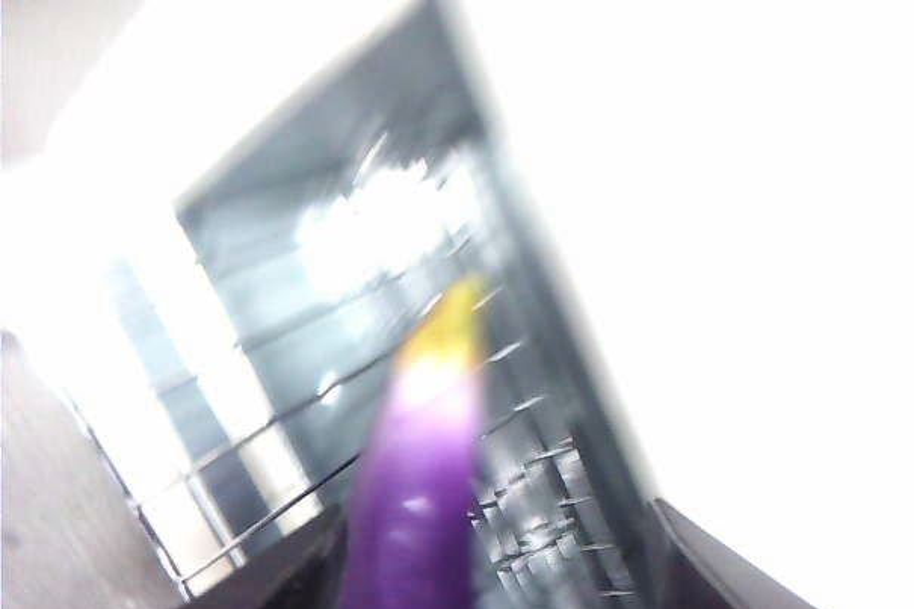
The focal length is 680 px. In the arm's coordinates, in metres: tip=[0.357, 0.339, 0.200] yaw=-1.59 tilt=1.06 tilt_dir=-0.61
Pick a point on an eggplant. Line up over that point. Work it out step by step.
Eggplant: pixel (405, 561)
Spot straight below the gripper: (139, 598)
Error right in the picture ≈ 0.023 m
Error up in the picture ≈ 0.002 m
Picture right, in the arm's axes = (cos(yaw), sin(yaw)) = (cos(-1.59), sin(-1.59)) = (-0.019, -1.000)
Picture up, in the arm's axes = (-sin(yaw), cos(yaw)) = (1.000, -0.019)
Move = error right · picture right + error up · picture up = 0.023 · (-0.019, -1.000) + 0.002 · (1.000, -0.019) = (0.002, -0.023) m
Target = tip + move = (0.357, 0.339) + (0.002, -0.023) = (0.359, 0.316) m
Distance to move = √(0.002² + (-0.023)²) = 0.023 m
Already lined up (within 0.02 m)? 0.023 ≥ 0.02, so no
